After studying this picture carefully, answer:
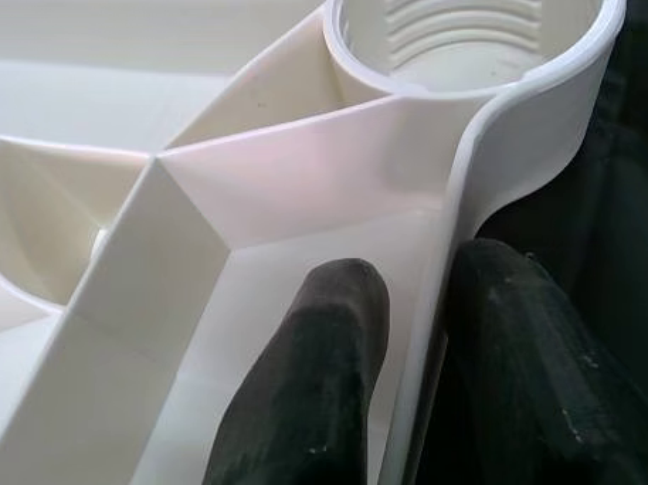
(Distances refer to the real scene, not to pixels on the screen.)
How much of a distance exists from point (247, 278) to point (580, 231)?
78 millimetres

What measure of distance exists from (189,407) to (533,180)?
0.292 feet

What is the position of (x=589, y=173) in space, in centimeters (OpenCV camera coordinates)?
(6.1, -1.6, 12.9)

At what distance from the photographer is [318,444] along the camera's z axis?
0.192 feet

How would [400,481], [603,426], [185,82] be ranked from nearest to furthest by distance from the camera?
[603,426] < [400,481] < [185,82]

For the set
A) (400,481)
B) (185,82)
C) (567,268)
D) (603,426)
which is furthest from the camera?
(185,82)

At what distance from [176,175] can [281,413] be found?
0.078m

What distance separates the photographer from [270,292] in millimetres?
138

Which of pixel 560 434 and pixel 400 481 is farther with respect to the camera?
pixel 400 481

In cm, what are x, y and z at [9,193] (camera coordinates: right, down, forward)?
(-7.2, -1.1, 13.9)

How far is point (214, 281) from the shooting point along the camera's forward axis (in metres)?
0.146

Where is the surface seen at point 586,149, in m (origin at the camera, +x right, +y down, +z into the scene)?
(0.062, -0.022, 0.133)

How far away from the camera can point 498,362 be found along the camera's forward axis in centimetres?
6.6

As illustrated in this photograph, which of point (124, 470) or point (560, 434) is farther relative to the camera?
point (124, 470)

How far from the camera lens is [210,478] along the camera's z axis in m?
0.062

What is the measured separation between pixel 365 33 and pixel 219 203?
0.173 ft

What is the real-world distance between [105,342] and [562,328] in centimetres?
8.7

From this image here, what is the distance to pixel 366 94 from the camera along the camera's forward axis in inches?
4.63

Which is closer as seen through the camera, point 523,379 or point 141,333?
point 523,379

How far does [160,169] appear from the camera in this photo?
130 mm

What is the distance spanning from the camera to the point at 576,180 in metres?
0.129

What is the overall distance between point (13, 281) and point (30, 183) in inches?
0.99

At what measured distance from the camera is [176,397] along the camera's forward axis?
134mm
